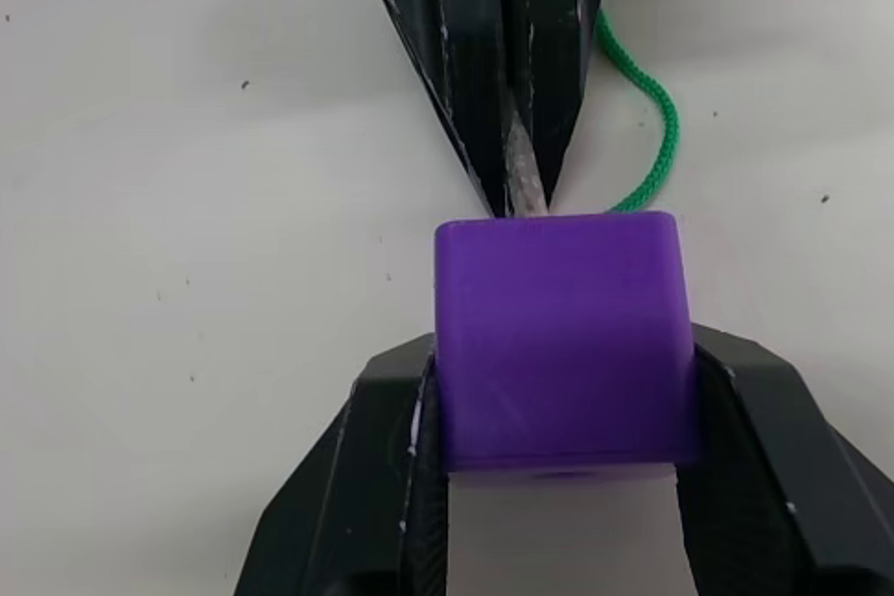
- object width the purple block: 1 in
